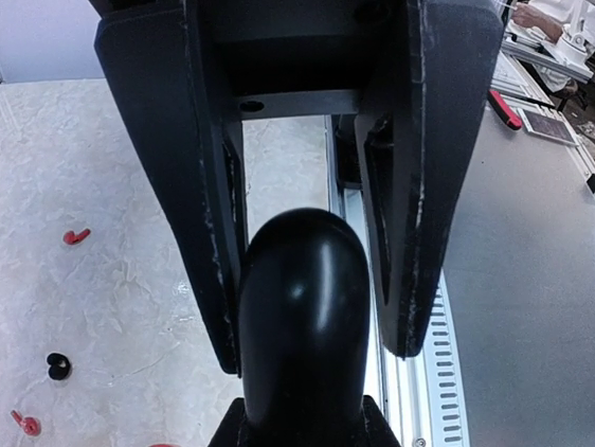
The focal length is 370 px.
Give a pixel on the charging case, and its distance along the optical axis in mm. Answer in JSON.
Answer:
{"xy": [301, 323], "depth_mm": 59}

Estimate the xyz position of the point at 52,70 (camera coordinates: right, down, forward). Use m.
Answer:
(-0.519, -0.326, 0.629)

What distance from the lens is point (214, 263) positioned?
0.230 ft

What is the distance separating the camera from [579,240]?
461mm

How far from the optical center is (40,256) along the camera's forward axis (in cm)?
35.1

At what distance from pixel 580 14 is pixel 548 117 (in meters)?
0.56

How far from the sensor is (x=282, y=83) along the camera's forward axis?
98mm

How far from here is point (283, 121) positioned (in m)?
0.54

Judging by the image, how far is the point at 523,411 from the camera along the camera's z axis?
0.30 meters

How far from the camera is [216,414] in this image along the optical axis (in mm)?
285

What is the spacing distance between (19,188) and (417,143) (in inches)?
20.70

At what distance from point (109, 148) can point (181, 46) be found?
482 millimetres

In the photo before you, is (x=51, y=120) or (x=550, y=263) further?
(x=51, y=120)

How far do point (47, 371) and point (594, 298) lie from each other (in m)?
0.66

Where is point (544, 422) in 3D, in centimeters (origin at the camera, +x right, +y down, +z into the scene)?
(26.0, 20.8, 29.4)

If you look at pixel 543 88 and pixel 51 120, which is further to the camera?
pixel 543 88

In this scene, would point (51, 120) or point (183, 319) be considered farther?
point (51, 120)

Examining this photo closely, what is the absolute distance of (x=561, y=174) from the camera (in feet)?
1.83
